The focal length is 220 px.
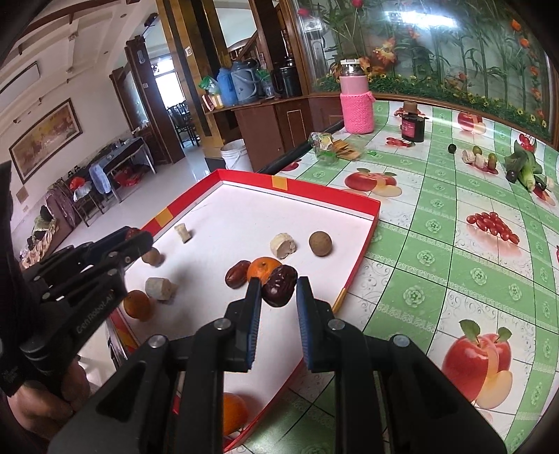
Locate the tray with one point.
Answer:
(363, 241)

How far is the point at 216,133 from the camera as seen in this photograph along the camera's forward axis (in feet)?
6.350

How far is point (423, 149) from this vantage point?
0.347 meters

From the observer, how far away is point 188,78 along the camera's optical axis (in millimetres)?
1608

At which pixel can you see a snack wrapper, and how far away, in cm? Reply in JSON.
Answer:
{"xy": [329, 148], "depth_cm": 33.4}

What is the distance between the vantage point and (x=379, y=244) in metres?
0.207

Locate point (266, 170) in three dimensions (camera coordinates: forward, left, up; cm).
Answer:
(37.9, 2.0, 10.7)

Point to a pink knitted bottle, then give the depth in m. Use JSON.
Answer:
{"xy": [357, 101], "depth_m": 0.394}

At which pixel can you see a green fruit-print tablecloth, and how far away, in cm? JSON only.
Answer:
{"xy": [454, 244], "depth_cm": 17.6}

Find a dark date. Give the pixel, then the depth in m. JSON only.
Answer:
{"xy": [280, 285], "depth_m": 0.113}

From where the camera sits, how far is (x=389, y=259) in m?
0.190

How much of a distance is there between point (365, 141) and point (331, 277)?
35.8 cm

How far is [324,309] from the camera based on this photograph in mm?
88

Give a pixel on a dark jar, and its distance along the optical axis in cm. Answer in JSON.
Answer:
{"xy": [412, 122], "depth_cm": 35.3}

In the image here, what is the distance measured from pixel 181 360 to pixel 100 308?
60mm

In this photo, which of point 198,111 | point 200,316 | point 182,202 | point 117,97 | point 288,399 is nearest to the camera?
point 288,399

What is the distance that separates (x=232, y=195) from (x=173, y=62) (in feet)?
7.755

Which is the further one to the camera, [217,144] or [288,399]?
[217,144]

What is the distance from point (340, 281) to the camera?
0.182m

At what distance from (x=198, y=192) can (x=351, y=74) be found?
408mm

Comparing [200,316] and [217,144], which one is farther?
[217,144]

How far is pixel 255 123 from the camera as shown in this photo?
58.37 inches

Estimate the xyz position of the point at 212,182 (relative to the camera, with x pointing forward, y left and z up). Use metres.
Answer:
(0.337, 0.105, 0.079)
